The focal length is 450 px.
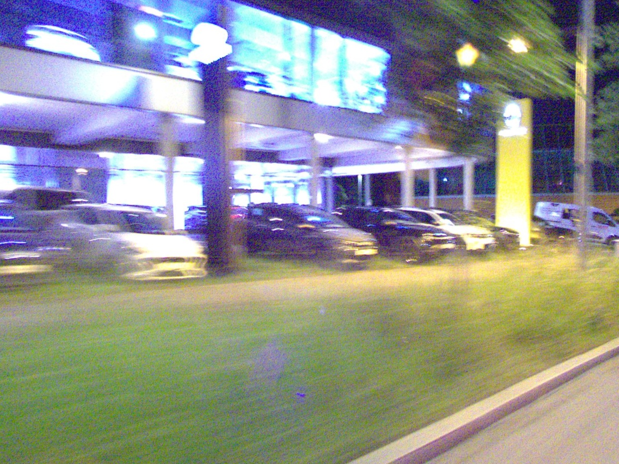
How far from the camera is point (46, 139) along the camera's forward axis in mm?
19316

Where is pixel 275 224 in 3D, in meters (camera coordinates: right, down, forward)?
(-0.98, -0.21, 13.14)

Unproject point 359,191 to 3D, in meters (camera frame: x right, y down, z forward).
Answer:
(5.54, -4.35, 50.62)

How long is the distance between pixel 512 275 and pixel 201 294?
5.38 m

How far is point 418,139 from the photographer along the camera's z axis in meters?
6.13

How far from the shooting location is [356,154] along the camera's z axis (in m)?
30.2

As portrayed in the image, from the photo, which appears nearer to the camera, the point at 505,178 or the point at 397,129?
the point at 397,129

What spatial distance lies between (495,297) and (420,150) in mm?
2175

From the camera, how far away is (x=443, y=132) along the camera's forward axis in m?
5.89

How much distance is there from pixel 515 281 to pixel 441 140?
3.82m

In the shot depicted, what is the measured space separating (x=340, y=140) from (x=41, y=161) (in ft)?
48.9

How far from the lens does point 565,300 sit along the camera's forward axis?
21.6 feet

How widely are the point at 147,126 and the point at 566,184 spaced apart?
42.5 metres

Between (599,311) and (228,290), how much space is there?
595cm

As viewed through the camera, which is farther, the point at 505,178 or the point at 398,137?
the point at 505,178

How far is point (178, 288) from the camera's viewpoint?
8287 mm

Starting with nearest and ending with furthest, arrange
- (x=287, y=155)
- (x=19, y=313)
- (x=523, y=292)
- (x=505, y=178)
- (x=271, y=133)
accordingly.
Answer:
1. (x=19, y=313)
2. (x=523, y=292)
3. (x=271, y=133)
4. (x=505, y=178)
5. (x=287, y=155)

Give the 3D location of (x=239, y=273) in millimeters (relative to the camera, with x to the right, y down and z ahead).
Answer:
(-1608, 924, 10524)

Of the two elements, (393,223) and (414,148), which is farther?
(393,223)

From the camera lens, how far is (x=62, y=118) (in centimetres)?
1663

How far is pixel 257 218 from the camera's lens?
13.8m

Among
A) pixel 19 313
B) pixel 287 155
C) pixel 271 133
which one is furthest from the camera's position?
pixel 287 155

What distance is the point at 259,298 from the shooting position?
25.4 feet
